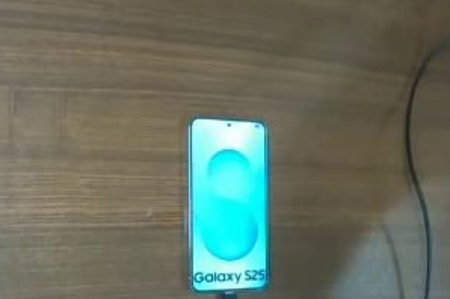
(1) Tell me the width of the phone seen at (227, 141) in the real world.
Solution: The phone seen at (227, 141): about 6.9 centimetres.
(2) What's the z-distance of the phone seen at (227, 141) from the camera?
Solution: Around 41.9 centimetres.
